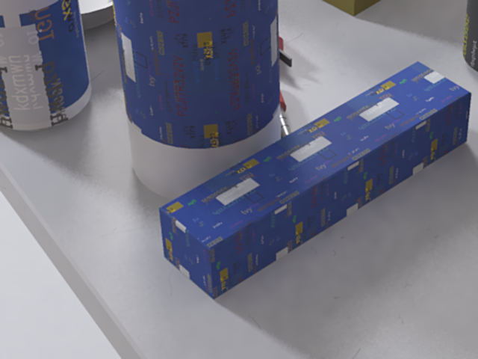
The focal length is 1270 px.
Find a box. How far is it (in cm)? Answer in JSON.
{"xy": [313, 178], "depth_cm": 66.8}
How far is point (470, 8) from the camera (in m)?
0.771
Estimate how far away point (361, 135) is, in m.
0.693
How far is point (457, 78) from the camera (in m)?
0.790
